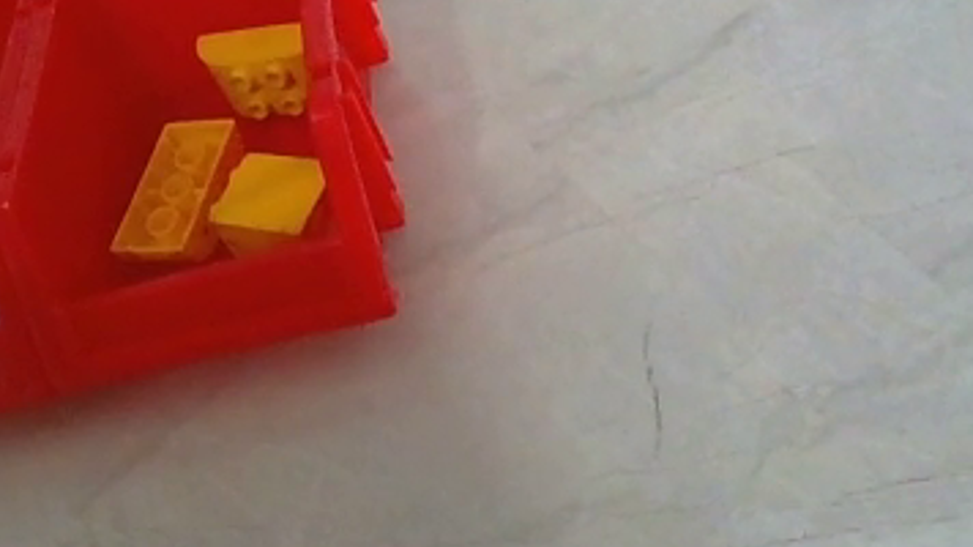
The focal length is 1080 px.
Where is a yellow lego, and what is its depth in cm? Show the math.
Location: (258, 64)
Opposite edges: (248, 31), (260, 118)
Size in pixels = √((260 - 248)² + (118 - 31)²) = 88 px
Physical size ≈ 3.6 cm
Distance = focal length · physical size / size in pixels = 1080 · 3.6 / 88 = 44.2 cm
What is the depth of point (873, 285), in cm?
31.3
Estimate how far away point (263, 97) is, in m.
0.436
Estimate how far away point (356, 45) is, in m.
0.414
